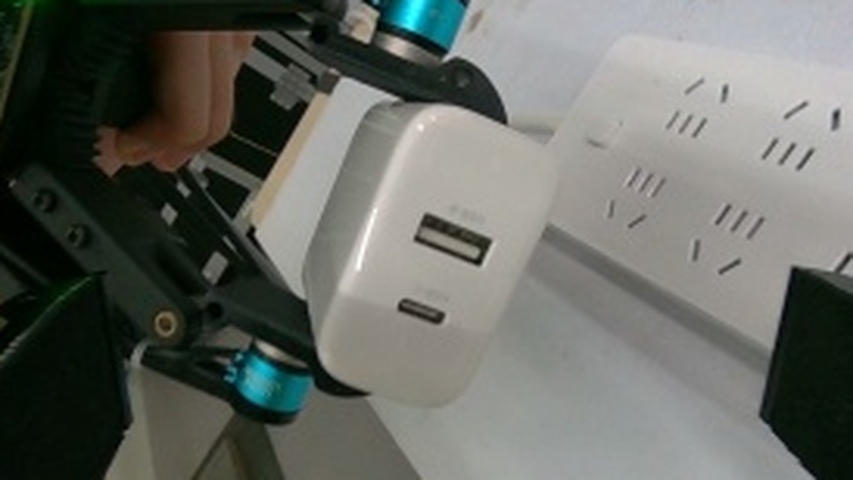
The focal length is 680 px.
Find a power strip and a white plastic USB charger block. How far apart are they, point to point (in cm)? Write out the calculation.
Power strip: at (754, 163), depth: about 22.1 cm
White plastic USB charger block: at (437, 204), depth: about 10.5 cm
Gap in the image plane: about 11.8 cm
Depth gap = 22.1 - 10.5 = 11.6 cm
Straight-line distance = sqrt(gap in the image plane^2 + depth gap^2) = sqrt(11.8^2 + 11.6^2) = 16.5 cm
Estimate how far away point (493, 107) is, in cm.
12.3
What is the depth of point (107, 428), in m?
0.09
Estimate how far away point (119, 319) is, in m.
0.14
